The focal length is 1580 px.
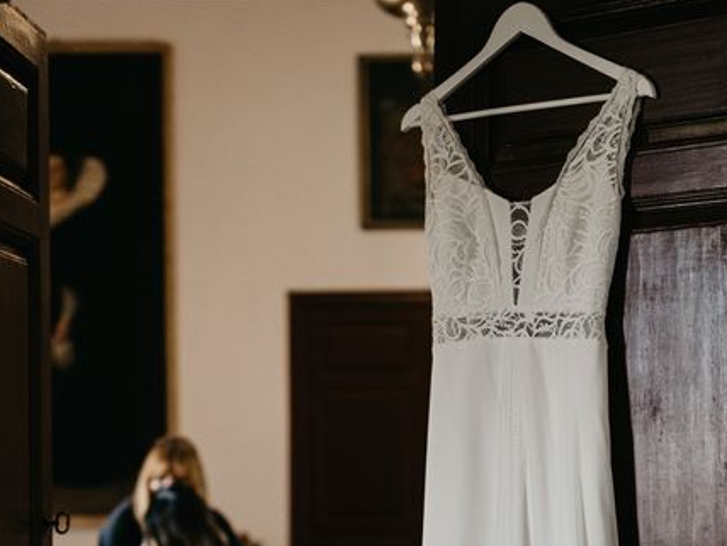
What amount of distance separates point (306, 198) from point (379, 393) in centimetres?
111

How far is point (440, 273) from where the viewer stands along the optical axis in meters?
2.91

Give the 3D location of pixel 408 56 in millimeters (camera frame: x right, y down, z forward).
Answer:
(238, -1143, 8381)

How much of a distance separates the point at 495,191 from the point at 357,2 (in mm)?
5584

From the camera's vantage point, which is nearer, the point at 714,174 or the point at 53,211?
the point at 714,174

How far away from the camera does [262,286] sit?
837cm

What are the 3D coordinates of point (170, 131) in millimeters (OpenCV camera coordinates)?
(-1023, -748, 8392)

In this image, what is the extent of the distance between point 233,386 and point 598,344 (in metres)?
5.78

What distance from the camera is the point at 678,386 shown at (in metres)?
2.69

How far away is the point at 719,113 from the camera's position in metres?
2.67

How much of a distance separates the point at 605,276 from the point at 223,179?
229 inches

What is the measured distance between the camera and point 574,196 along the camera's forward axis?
2.75 meters

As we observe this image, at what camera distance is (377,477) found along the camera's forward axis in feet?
27.5

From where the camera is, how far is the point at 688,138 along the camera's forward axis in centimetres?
270

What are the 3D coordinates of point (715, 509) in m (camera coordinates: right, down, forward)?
(0.58, 0.39, 2.63)

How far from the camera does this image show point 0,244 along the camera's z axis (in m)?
3.07

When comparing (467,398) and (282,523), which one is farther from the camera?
(282,523)

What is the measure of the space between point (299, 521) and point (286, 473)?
258 mm

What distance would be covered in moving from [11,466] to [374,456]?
5.45m

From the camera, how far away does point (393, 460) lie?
839 cm

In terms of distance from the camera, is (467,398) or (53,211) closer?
(467,398)
